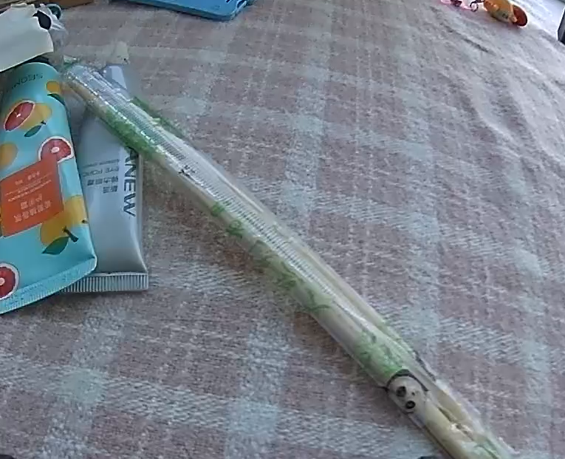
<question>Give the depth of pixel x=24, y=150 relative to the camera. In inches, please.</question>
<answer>5.7 inches</answer>
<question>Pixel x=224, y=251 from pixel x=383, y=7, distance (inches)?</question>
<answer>9.0 inches</answer>
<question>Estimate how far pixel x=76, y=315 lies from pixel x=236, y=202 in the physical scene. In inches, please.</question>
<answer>2.5 inches</answer>
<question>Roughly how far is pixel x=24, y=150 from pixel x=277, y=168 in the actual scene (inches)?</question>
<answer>3.7 inches</answer>
